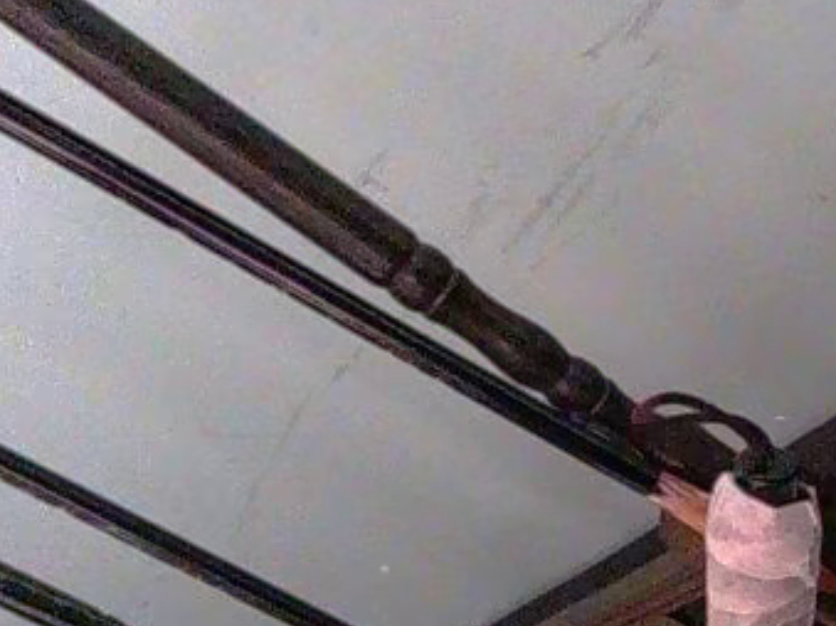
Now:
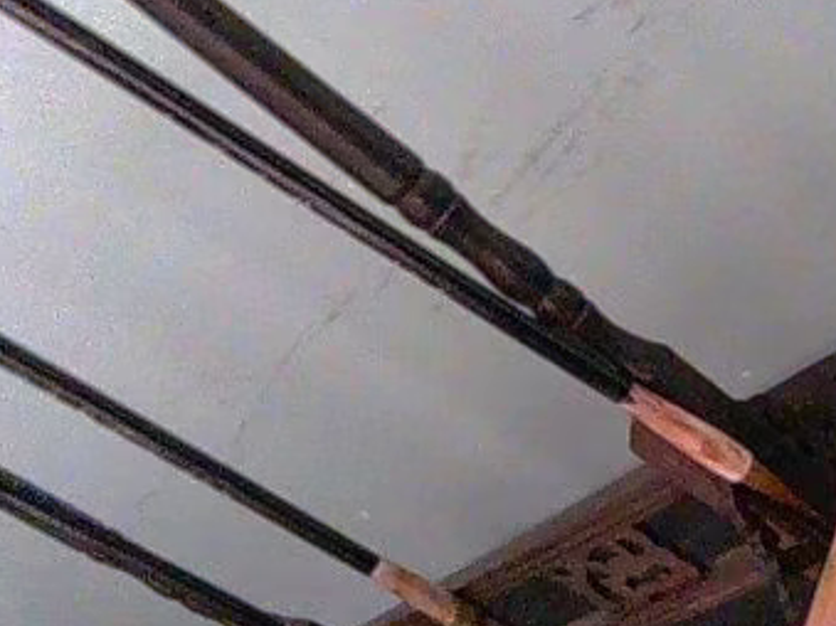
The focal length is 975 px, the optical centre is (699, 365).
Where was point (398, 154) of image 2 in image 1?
[387, 230]
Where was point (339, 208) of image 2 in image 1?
[321, 293]
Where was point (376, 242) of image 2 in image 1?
[363, 330]
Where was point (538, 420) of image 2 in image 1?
[561, 471]
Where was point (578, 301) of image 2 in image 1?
[596, 382]
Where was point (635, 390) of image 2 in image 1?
[663, 480]
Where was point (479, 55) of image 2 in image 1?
[484, 97]
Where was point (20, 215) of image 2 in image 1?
[16, 278]
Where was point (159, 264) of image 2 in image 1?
[160, 324]
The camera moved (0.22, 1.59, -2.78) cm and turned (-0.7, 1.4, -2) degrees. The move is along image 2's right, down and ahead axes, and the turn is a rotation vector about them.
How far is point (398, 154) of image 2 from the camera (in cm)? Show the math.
Same point in image 1: (387, 230)
Lens distortion: small
Corrected for the turn = (387, 230) rotated by (0.7, -1.4, 2) degrees = (365, 205)
Disparity in y = 205 − 154 = 51 px
Pixels from centre = 205 − 365 = -160 px
Depth = (focal length × move down − pixels from centre × move ahead) / disparity = (975 × 1.59 − (-160) × (-2.78)) / 51 = (1550.25 − 444.8) / 51 = 1105.45 / 51 = 21.7 cm
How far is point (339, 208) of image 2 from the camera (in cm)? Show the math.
Same point in image 1: (321, 293)
Lens distortion: small
Corrected for the turn = (321, 293) rotated by (0.7, -1.4, 2) degrees = (296, 267)
Disparity in y = 267 − 208 = 59 px
Pixels from centre = 267 − 365 = -98 px
Depth = (focal length × move down − pixels from centre × move ahead) / disparity = (975 × 1.59 − (-98) × (-2.78)) / 59 = (1550.25 − 272.44) / 59 = 1277.81 / 59 = 21.7 cm
